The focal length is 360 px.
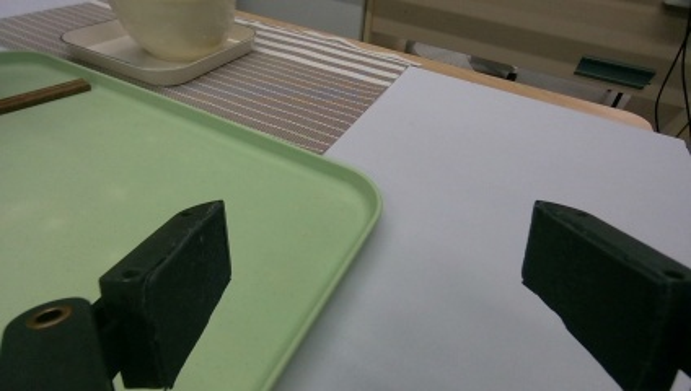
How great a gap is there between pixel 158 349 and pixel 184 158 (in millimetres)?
199

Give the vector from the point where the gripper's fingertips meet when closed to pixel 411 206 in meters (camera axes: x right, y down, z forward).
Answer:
(0.034, 0.001, 0.117)

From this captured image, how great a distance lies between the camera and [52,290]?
0.160 metres

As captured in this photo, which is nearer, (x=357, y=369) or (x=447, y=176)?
(x=357, y=369)

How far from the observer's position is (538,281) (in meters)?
0.096

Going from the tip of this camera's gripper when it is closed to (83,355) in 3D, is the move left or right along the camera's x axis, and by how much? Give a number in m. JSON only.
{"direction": "left", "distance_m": 0.046}

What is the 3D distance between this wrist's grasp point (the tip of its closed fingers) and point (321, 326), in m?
0.076

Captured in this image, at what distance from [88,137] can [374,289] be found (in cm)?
22.5

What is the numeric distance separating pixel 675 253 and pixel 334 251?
0.696 ft

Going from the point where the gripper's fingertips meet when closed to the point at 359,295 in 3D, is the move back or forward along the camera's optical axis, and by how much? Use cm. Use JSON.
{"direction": "forward", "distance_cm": 6.4}

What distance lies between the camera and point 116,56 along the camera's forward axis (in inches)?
14.01

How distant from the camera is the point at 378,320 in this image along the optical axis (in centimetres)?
16.7

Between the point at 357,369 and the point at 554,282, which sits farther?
the point at 357,369

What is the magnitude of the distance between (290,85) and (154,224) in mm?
200

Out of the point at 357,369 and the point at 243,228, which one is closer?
the point at 357,369

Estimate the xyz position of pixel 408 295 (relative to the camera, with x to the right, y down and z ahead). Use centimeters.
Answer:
(3.2, 5.1, 17.8)

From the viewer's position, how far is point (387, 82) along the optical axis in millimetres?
370

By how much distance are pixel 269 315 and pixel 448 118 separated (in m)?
0.242

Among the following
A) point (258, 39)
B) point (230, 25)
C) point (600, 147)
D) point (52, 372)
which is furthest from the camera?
point (258, 39)

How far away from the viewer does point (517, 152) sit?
0.289 meters

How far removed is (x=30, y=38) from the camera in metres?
0.375

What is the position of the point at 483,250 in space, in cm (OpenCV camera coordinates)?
(8.1, 3.2, 20.6)

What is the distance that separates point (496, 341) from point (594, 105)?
388 millimetres

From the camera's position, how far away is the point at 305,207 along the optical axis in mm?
215

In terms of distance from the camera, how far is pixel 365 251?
19.8cm

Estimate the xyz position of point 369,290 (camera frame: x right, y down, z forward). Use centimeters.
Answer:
(1.2, 4.8, 17.9)

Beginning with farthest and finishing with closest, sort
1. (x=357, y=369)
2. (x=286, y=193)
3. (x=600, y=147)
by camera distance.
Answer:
(x=600, y=147), (x=286, y=193), (x=357, y=369)
